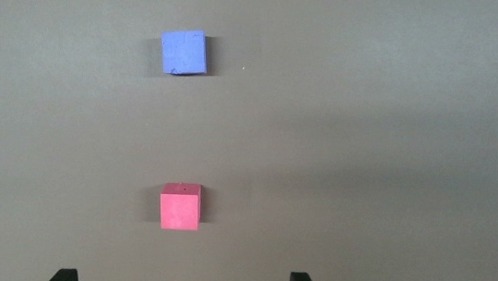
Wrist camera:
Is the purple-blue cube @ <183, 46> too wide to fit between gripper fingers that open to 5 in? No.
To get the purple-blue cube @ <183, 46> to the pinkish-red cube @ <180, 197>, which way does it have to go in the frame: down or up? Down.
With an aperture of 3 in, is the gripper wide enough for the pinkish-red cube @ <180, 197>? Yes.
